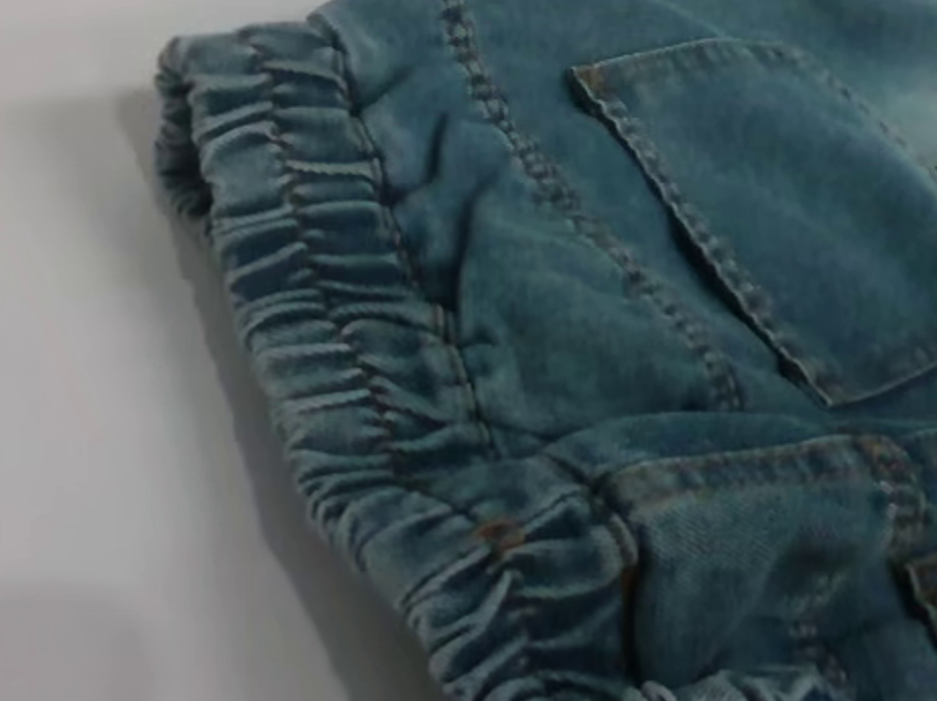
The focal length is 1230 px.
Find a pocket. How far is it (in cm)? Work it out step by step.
Location: (836, 244)
Opposite edges: (696, 43), (926, 370)
Apparent size = sqrt((926 - 696)**2 + (370 - 43)**2) = 400 px
True size ~ 14.5 cm
Depth = focal length * true size / apparent size = 1230 * 14.5 / 400 = 44.6 cm
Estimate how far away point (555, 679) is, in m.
0.278
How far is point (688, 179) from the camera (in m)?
0.417
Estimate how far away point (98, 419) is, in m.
0.299
